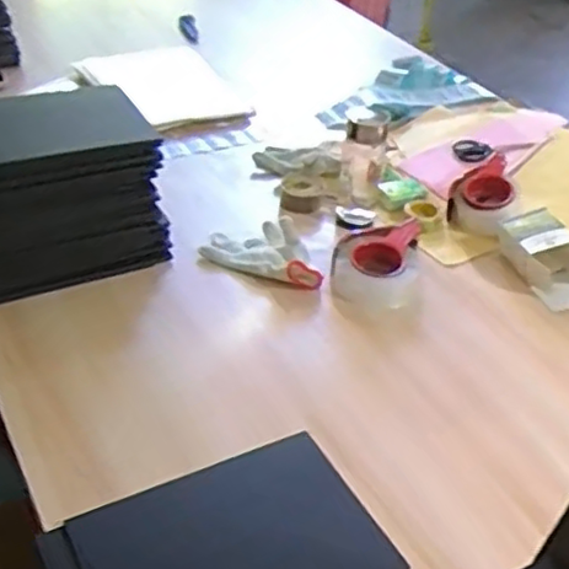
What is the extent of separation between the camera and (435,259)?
4.146 feet

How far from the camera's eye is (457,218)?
1.330 meters

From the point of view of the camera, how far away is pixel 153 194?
3.831ft

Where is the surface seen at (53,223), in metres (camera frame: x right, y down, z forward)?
(-0.326, -0.087, 1.106)

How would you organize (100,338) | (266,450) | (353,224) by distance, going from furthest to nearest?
(353,224), (100,338), (266,450)

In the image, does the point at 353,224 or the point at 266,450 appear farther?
the point at 353,224

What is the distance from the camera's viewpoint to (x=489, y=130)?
5.016 ft

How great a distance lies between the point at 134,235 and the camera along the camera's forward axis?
1165 millimetres

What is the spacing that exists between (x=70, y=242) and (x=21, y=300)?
0.356ft

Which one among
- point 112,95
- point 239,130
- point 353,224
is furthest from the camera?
point 239,130

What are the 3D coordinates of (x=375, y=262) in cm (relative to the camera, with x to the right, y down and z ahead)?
(13.5, -3.3, 118.0)

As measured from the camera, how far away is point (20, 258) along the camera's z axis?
1100mm

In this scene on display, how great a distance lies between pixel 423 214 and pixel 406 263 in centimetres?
20.0

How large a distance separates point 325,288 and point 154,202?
284 millimetres

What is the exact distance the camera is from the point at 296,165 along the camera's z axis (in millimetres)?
1405

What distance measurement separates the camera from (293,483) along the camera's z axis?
84.4cm

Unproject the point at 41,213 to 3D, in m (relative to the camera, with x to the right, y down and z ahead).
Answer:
(-0.340, -0.100, 1.097)

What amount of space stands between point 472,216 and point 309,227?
0.913 feet

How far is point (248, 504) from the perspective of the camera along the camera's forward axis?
2.742ft

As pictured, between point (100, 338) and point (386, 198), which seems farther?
point (386, 198)

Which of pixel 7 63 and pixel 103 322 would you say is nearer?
pixel 103 322

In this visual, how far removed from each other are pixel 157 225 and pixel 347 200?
326mm

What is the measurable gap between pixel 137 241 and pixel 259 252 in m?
0.187
